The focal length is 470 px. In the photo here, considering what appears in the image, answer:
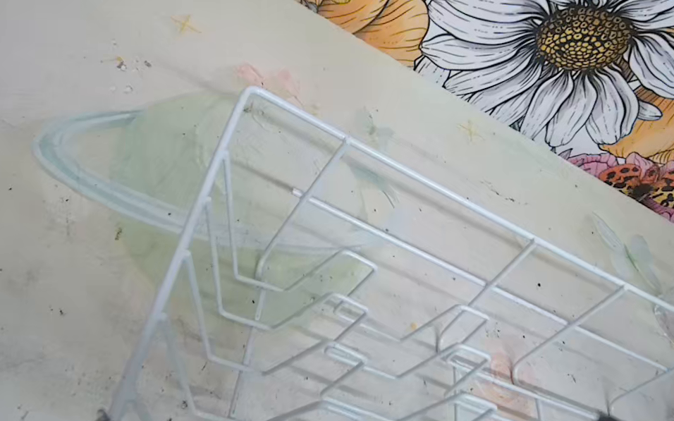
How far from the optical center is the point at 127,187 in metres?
0.316

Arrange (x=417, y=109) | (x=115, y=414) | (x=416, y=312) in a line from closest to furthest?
(x=115, y=414), (x=416, y=312), (x=417, y=109)

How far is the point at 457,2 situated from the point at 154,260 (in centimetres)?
40.7

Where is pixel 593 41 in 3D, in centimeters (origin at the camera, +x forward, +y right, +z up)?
(52.4, 29.6, 18.3)

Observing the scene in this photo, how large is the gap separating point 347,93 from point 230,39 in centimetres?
12.1

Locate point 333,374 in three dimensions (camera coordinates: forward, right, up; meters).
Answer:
(0.321, -0.002, -0.100)

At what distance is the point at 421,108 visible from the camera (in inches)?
20.73

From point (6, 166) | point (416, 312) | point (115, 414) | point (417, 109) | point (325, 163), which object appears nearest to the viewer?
point (115, 414)

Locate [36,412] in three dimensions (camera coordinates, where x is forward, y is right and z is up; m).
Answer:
(0.239, -0.142, -0.089)

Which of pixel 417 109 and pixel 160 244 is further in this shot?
pixel 417 109

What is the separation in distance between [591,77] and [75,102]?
544mm

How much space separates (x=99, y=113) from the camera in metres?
0.334

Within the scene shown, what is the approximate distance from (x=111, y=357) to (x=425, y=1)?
0.444 metres

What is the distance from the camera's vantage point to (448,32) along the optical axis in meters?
0.541

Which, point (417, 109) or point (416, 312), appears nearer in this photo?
point (416, 312)

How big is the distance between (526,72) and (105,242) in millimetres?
491

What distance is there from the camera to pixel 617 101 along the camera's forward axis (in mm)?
577

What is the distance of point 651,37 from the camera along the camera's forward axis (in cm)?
51.0

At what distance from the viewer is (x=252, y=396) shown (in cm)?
28.9

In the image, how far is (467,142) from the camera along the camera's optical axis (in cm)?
53.4

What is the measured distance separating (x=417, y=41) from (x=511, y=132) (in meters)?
0.164

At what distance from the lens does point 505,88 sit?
58.4cm

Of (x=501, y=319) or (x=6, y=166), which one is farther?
(x=501, y=319)
